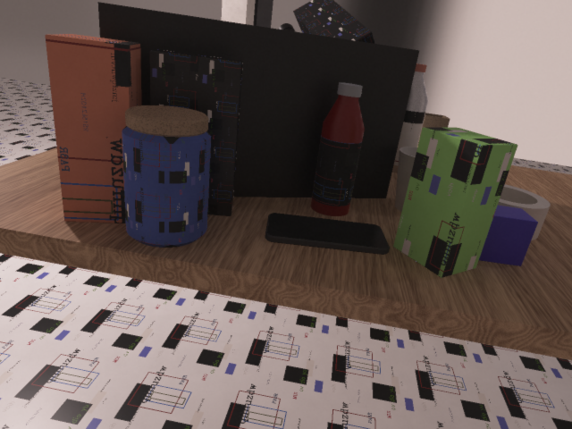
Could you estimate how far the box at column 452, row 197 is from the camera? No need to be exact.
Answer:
40cm.
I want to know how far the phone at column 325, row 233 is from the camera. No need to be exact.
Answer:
47cm.
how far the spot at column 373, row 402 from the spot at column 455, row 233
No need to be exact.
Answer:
95cm.
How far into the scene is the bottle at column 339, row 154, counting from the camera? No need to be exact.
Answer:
51cm.
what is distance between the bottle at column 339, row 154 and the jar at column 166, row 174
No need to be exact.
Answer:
22cm.
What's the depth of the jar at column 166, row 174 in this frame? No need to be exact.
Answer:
38cm.
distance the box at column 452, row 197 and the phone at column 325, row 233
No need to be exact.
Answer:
15cm.
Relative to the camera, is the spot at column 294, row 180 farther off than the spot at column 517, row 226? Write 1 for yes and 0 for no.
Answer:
1
